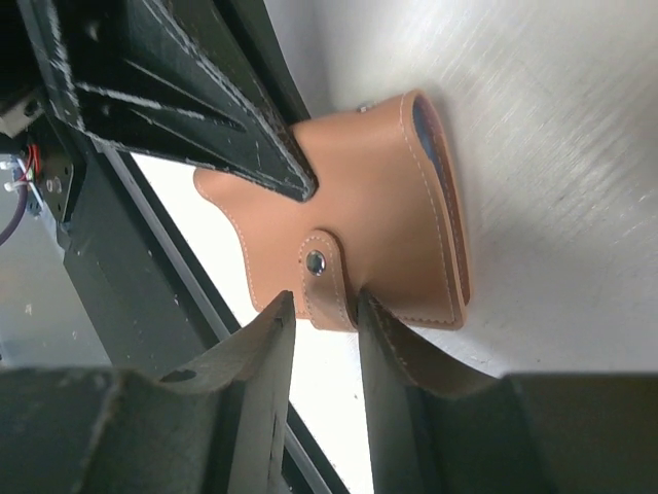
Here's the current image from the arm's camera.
the card holder at (380, 197) lateral offset (cm): 1.7 right
the dark bluish strip at (424, 128) fingertip range (cm): 7.0
gripper advance to level with the card holder at (380, 197) (cm): 1.1
